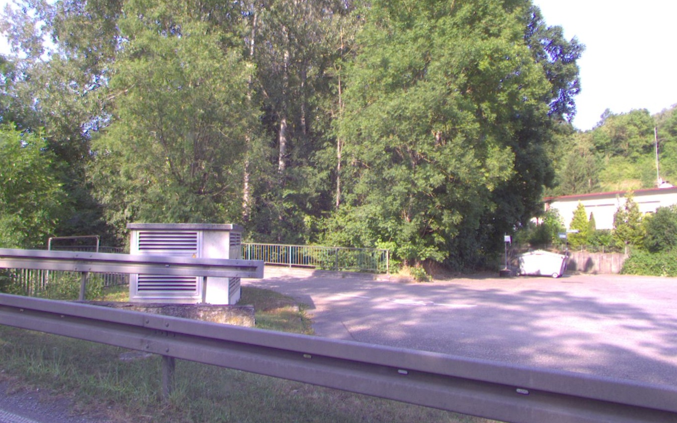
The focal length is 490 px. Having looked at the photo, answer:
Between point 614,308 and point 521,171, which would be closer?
point 614,308

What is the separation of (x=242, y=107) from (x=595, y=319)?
1038 cm

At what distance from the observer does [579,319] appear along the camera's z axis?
40.3 feet

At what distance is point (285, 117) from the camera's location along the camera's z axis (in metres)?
28.6

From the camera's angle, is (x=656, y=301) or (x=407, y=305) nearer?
(x=407, y=305)

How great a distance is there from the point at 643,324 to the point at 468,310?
150 inches

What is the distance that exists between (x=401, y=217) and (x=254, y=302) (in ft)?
37.8

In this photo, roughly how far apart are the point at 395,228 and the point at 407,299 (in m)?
5.70

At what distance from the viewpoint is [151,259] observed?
25.8 feet

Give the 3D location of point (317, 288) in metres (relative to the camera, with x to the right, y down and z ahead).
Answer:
(-0.76, 2.60, 17.07)

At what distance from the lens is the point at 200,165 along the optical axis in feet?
44.0

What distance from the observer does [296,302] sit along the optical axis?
1259cm

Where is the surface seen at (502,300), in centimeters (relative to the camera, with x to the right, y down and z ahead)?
(500, 264, 1547)

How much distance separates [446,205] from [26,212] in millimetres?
15919

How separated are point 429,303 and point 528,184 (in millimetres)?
18031

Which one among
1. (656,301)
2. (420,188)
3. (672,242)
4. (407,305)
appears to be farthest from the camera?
(672,242)

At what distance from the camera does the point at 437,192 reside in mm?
21876

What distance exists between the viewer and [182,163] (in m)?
13.9

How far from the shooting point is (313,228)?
30374mm

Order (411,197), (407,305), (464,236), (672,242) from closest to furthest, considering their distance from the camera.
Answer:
(407,305), (411,197), (464,236), (672,242)

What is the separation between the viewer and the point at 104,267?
769 cm

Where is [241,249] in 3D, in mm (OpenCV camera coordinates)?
(-2515, 939, 12466)

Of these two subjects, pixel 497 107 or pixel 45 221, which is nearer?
pixel 45 221
